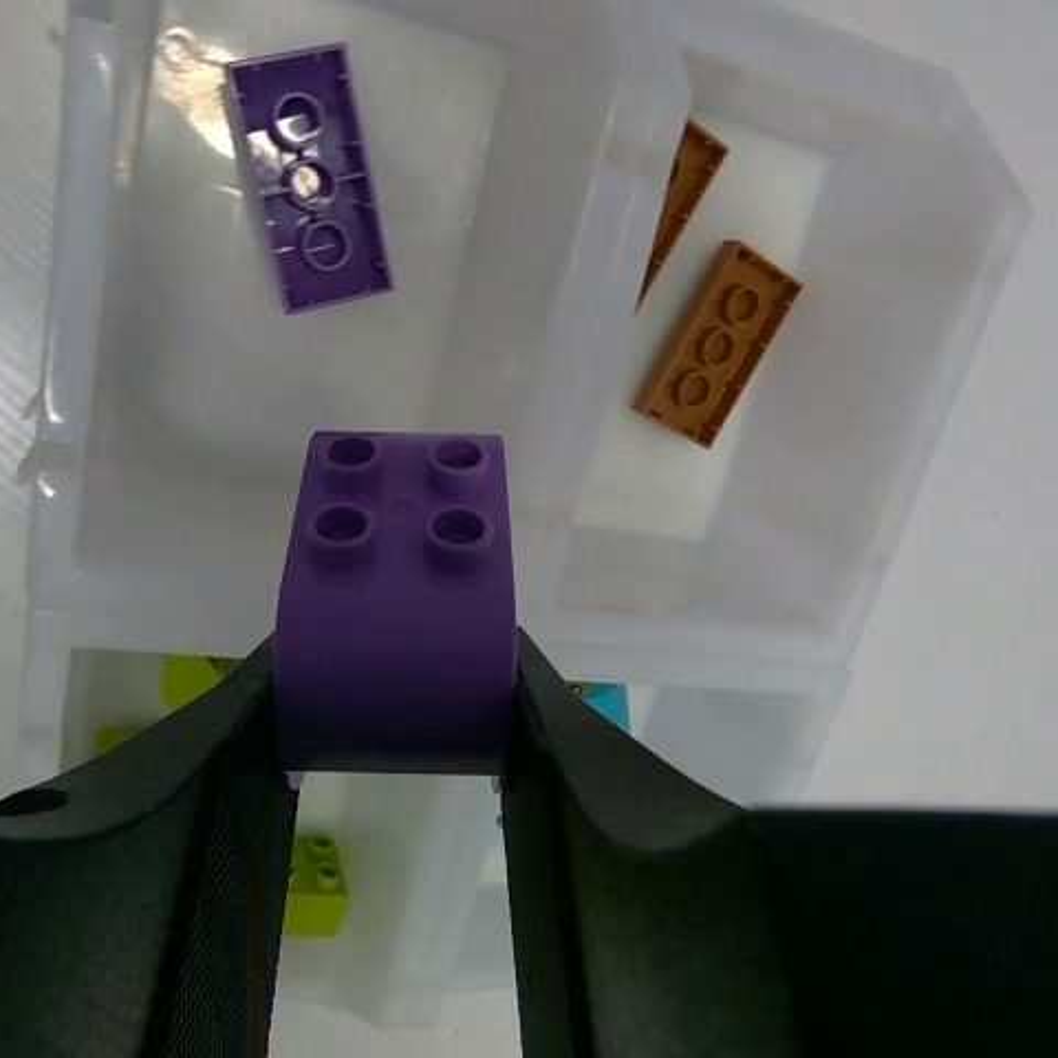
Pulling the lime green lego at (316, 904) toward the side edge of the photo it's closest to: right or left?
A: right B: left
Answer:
B
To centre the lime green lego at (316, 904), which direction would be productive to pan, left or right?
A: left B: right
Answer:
A
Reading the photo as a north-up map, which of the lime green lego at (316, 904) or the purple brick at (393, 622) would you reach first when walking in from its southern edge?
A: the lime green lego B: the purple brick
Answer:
A
